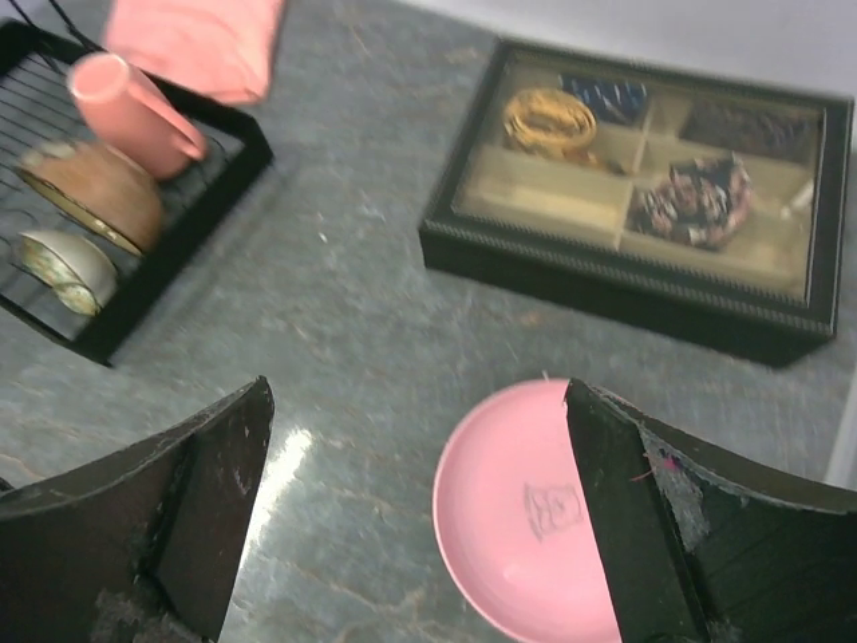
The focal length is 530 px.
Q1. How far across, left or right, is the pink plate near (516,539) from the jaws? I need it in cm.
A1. Probably 7.4 cm right.

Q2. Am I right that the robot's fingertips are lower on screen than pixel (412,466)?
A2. No.

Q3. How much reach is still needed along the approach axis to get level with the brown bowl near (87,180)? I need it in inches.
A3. 11.8 in ahead.

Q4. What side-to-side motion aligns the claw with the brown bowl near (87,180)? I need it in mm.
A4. About 284 mm left, I think.

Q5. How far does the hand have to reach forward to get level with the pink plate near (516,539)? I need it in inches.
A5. 2.2 in from the fingertips.

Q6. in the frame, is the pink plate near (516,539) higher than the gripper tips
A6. No.

